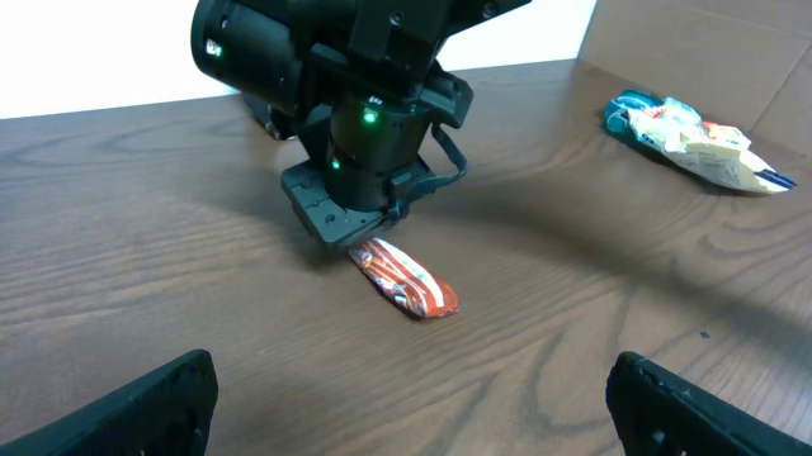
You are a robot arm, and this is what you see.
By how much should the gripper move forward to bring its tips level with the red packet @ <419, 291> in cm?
~19.7cm
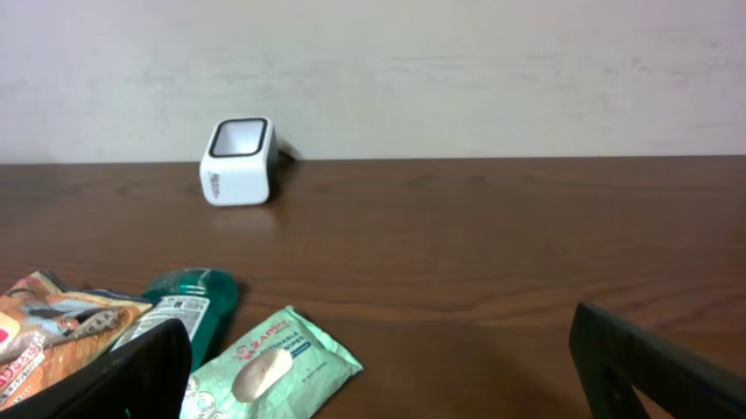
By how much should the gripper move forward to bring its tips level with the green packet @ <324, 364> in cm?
~11.8cm
